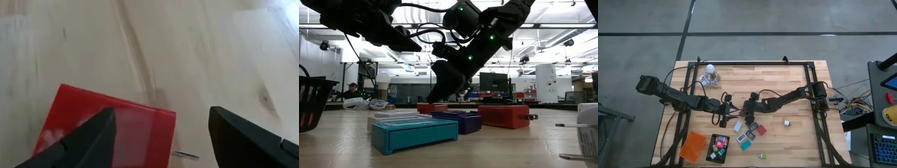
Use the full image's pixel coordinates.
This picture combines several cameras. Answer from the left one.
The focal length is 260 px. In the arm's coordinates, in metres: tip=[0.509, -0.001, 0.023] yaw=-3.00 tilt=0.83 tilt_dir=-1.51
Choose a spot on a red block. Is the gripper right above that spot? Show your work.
Red block: pixel (138, 154)
Spot straight below the gripper: (165, 125)
Offset right in the picture ≈ -0.012 m
Offset up in the picture ≈ -0.012 m
Picture right, in the arm's axes = (cos(yaw), sin(yaw)) = (cos(-3.00), sin(-3.00)) = (-0.990, -0.141)
Picture up, in the arm's axes = (-sin(yaw), cos(yaw)) = (0.141, -0.990)
Move = offset right × picture right + offset up × picture up = -0.012 × (-0.990, -0.141) + (-0.012) × (0.141, -0.990) = (0.010, 0.014) m
Target = tip + move = (0.509, -0.001) + (0.010, 0.014) = (0.519, 0.013) m
Length of the move = √(0.010² + 0.014²) = 0.017 m
Lined up (within 0.02 m)? 0.017 < 0.02, so yes
